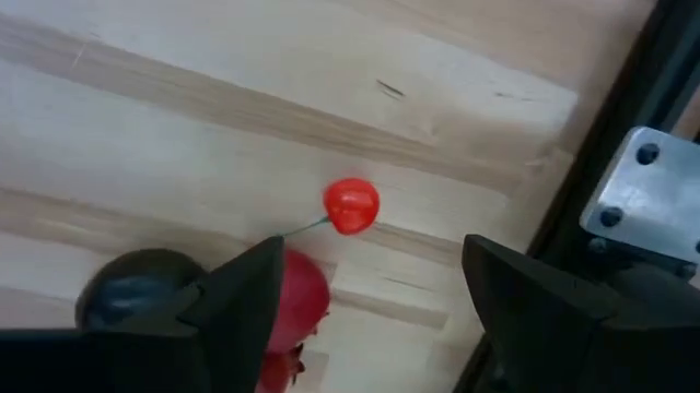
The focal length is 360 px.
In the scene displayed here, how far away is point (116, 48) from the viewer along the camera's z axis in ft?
0.482

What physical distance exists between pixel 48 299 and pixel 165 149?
0.353 ft

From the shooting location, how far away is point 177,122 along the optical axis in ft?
0.519

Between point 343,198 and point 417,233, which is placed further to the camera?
point 417,233

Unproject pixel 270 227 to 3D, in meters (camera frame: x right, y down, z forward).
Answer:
(-0.038, 0.016, 0.177)

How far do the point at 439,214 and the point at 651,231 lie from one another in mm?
92

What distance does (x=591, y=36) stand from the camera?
15.4cm

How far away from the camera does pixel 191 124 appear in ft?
0.521

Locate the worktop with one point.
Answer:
(164, 130)

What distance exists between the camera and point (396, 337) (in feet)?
0.666

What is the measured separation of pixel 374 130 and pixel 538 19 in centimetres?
8.4

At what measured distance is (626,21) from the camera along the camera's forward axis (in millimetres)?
152

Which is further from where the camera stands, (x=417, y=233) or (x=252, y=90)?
(x=417, y=233)

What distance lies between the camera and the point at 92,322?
141mm

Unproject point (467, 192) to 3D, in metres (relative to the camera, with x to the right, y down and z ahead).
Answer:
(0.059, -0.001, 0.176)

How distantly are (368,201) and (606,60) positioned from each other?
0.124 m

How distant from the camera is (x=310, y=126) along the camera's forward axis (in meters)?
0.161

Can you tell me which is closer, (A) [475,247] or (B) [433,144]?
(A) [475,247]
